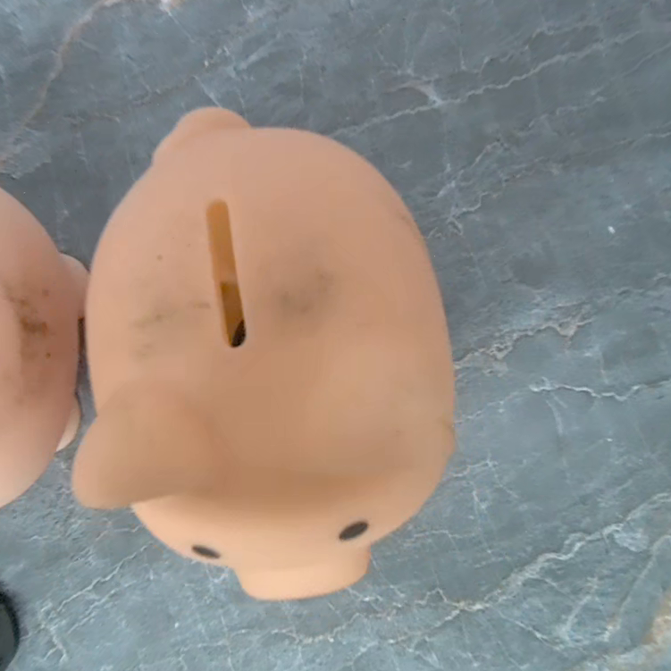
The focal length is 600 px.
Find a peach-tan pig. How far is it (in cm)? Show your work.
Position in the image: (268, 350)
Edge pixels: (168, 546), (373, 167)
Span in pixels = √((373 - 168)² + (546 - 167)²) = 431 px
True span ≈ 10.0 cm
Depth = focal length × true span / span in pixels = 600 × 10.0 / 431 = 13.9 cm
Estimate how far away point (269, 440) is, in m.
0.128
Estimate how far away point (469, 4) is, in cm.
22.6
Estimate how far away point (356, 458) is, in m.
0.127
